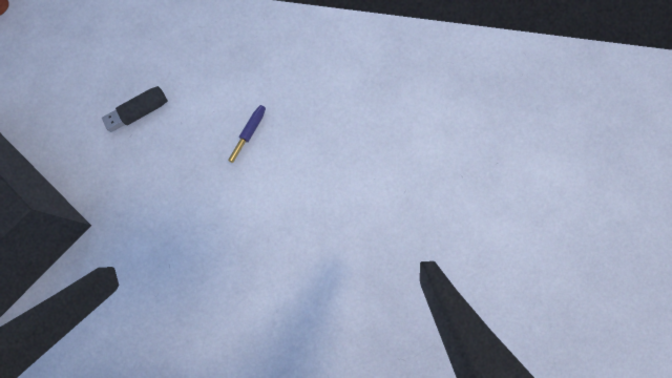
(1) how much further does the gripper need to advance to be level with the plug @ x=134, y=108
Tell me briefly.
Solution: Approx. 5.2in.
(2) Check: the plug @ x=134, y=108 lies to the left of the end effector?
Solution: yes
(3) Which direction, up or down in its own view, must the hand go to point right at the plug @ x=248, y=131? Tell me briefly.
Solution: Shift up, then it points at the plug @ x=248, y=131.
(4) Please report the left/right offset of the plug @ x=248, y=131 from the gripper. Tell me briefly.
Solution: My estimate is 1.5in left.
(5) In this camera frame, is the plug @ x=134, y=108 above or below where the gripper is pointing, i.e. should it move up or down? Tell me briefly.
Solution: Up, in the camera frame.
